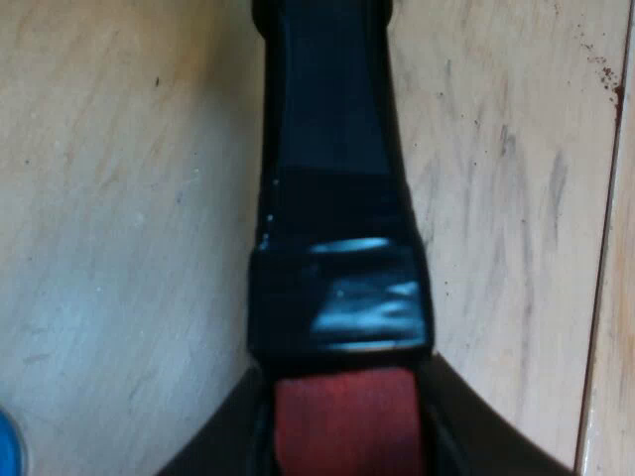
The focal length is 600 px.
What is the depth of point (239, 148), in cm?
22.3
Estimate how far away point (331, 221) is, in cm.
9.6
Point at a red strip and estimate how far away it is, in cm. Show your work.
Pixel: (349, 423)
Edge pixels: (275, 421), (419, 421)
Apparent span = 419 - 275 = 144 px
True span: about 2.1 cm
Distance = focal length * true span / apparent span = 600 * 2.1 / 144 = 8.8 cm
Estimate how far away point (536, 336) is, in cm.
21.0
